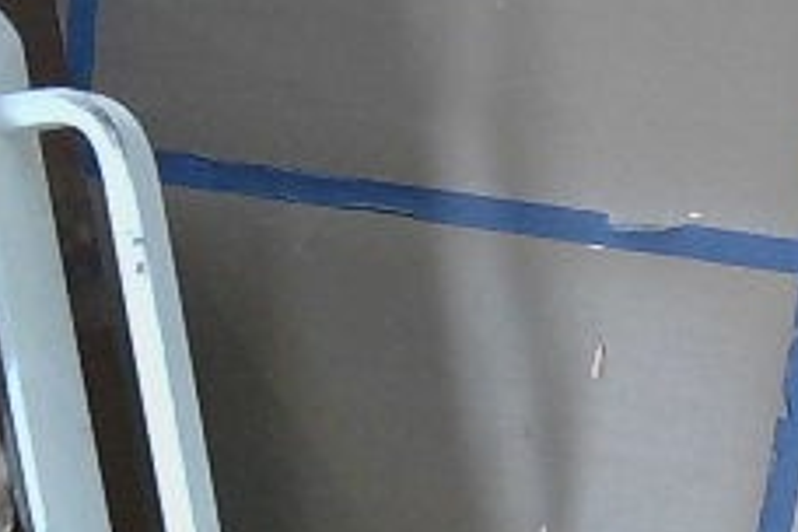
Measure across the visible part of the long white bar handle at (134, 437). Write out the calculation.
Physical size ≈ 3.9 cm
Edges: (19, 458), (201, 426)
Size in pixels = √((201 − 19)² + (458 − 426)²) = 185 px
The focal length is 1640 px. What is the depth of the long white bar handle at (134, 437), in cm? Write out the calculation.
Distance = focal length × physical size ÷ size in pixels = 1640 × 3.9 ÷ 185 = 34.6 cm
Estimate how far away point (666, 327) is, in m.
0.473
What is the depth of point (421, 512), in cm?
50.3
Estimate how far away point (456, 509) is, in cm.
49.9
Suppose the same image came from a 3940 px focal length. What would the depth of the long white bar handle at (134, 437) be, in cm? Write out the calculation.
Distance = focal length × physical size ÷ size in pixels = 3940 × 3.9 ÷ 185 = 83.1 cm
